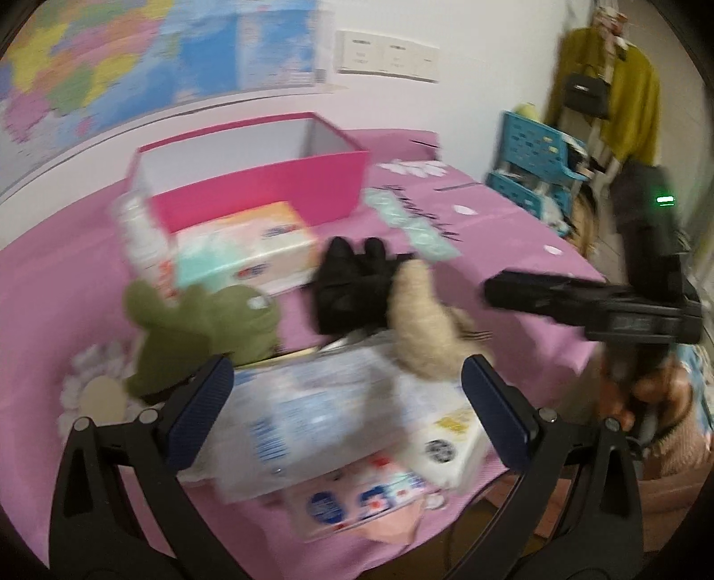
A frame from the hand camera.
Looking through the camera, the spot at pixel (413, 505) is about 127 mm away.
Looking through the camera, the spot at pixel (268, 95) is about 372 mm away.
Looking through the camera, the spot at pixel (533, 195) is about 672 mm away.
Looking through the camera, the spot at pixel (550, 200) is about 692 mm away.
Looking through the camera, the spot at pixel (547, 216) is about 689 mm away.
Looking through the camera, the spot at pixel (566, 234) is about 745 mm away.
